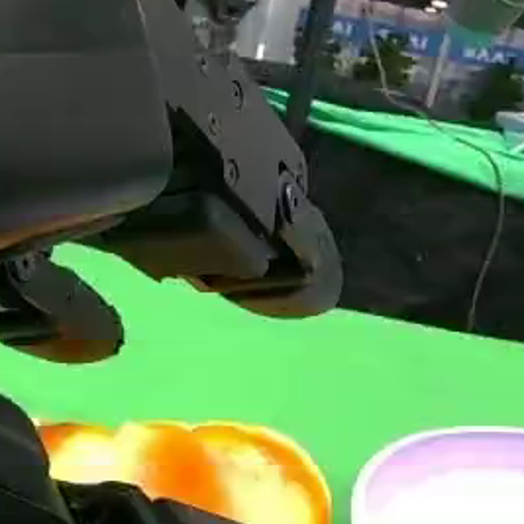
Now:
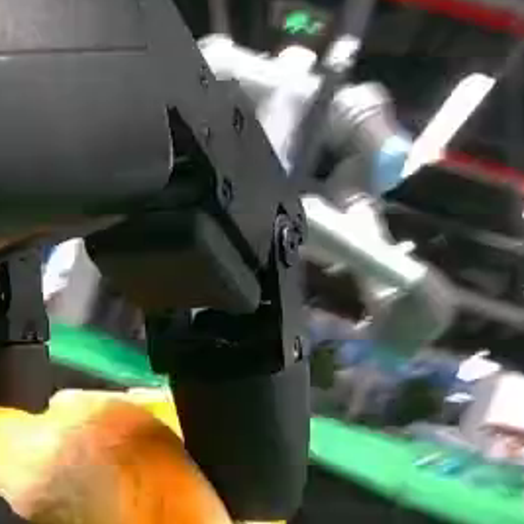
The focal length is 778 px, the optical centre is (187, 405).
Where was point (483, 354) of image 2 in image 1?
out of view
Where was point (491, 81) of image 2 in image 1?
out of view
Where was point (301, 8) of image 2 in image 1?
out of view
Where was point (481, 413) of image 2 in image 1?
out of view
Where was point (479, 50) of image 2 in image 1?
out of view
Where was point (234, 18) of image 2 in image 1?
out of view
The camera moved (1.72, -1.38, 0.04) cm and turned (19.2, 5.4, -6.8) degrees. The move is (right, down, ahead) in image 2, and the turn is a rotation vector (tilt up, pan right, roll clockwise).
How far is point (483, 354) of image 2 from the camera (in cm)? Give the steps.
Match in image 1: out of view, so can't triangulate
Estimated depth ≈ 602.2 cm
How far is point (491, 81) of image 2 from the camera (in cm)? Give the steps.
Match in image 1: out of view, so can't triangulate
Estimated depth ≈ 510.8 cm
